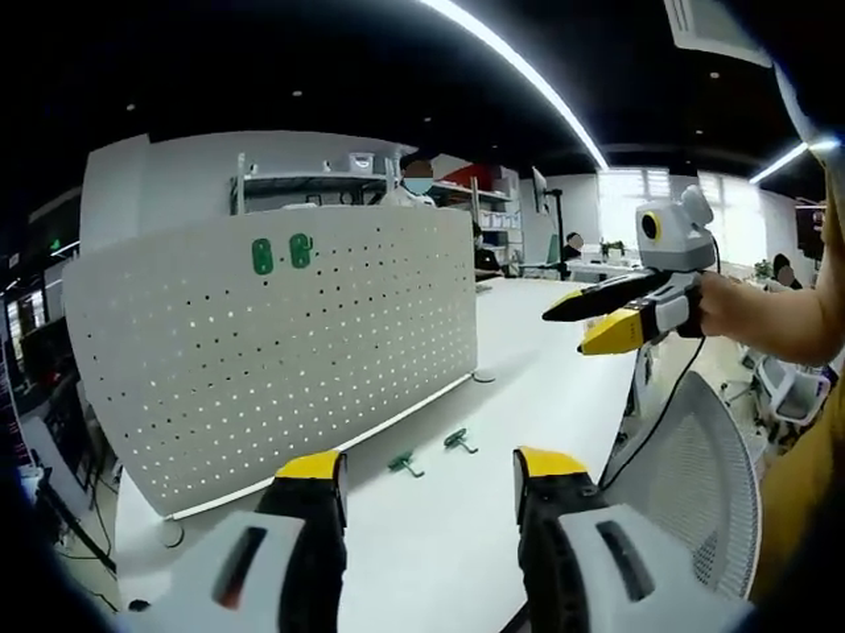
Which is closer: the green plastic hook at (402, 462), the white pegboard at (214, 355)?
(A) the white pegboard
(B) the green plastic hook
(A)
